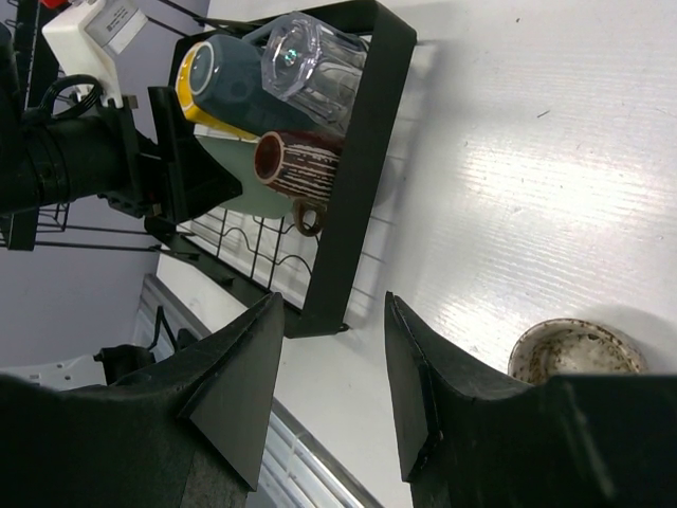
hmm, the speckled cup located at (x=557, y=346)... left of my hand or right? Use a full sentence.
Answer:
Aligning the TCP with the speckled cup located at (x=557, y=346) requires a shift to the right.
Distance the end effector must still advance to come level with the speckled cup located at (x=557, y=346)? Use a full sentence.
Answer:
Counting only the direction the gripper points, the speckled cup located at (x=557, y=346) is ahead of the jaw tips by 0.043 metres.
